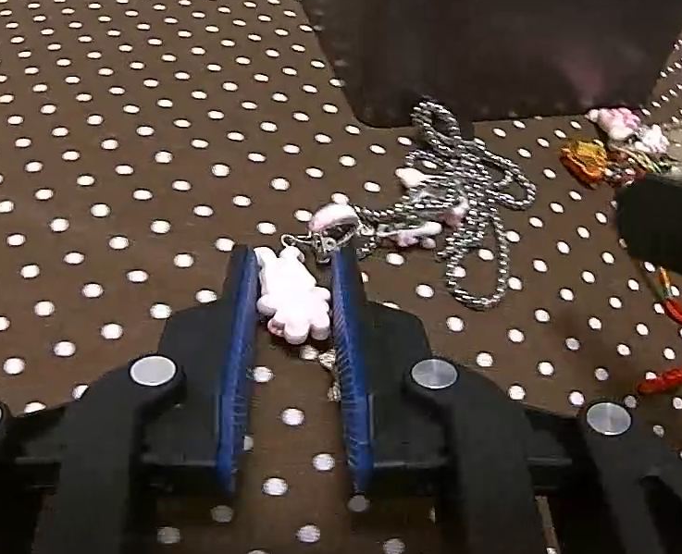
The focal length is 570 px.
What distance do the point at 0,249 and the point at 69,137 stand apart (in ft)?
0.144

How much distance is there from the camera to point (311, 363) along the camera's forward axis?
0.127 m

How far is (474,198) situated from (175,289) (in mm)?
86

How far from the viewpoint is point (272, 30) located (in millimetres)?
202

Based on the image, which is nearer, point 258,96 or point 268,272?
point 268,272

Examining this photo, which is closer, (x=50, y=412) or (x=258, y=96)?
(x=50, y=412)

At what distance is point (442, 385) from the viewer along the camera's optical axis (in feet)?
0.273

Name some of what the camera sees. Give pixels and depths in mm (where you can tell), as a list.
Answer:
- tangled silver chain (473, 220)
- dark grey open box (476, 13): 151 mm
- dotted brown tablecloth (68, 124): 153 mm

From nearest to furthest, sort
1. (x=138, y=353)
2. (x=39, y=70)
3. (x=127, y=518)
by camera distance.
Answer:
(x=127, y=518)
(x=138, y=353)
(x=39, y=70)

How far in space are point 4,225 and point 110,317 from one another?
4.0cm

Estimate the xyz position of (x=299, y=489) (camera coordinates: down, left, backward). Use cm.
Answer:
(4.4, 0.7, -11.0)

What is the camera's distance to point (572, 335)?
0.476ft

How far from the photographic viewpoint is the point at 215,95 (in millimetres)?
173

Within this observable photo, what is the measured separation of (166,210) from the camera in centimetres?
14.3

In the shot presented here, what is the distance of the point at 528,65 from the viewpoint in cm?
17.6

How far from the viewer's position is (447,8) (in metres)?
0.147

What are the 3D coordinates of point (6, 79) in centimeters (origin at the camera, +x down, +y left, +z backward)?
(-6.0, 11.2, -15.9)

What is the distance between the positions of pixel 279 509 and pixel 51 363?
5.6cm
